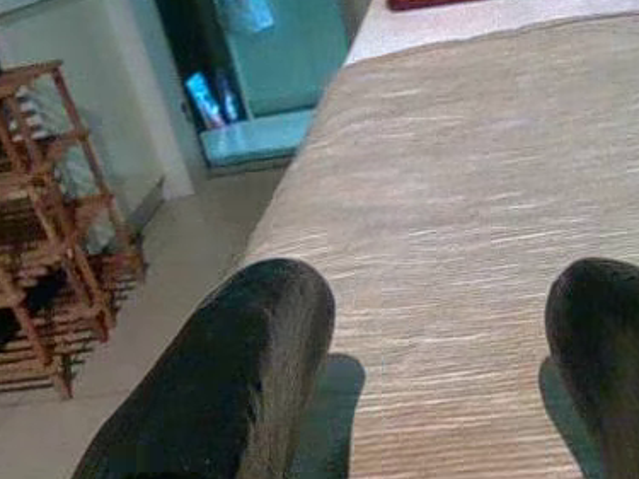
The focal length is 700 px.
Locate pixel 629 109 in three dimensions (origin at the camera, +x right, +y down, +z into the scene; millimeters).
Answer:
(106, -45, 223)

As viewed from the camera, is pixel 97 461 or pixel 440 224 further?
pixel 440 224

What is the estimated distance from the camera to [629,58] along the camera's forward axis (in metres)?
0.27

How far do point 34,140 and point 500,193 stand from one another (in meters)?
1.45

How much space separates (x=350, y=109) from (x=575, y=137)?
0.11 meters

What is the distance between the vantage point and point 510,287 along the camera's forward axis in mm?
151

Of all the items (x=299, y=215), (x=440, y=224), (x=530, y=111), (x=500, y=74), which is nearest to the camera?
(x=440, y=224)

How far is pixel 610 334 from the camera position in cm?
8.8

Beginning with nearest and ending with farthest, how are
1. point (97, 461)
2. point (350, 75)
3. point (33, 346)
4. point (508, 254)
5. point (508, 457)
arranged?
point (97, 461) → point (508, 457) → point (508, 254) → point (350, 75) → point (33, 346)

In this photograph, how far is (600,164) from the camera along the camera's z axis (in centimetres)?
19.3

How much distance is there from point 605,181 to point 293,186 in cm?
10.1

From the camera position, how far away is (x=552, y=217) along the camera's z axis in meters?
0.17

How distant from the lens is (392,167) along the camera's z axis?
22.7cm

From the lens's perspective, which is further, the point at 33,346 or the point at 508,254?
the point at 33,346

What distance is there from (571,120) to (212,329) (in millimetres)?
183

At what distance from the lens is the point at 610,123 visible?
217mm

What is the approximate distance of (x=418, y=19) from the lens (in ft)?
1.44

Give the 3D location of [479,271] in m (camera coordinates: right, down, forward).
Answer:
(0.038, 0.008, 0.159)

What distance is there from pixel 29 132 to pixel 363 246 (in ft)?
4.66

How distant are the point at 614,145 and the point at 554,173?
2.4cm

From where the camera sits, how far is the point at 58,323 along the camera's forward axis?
1.53 metres

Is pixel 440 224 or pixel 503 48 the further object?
pixel 503 48

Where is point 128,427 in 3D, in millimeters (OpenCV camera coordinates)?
(-19, 19, 70)
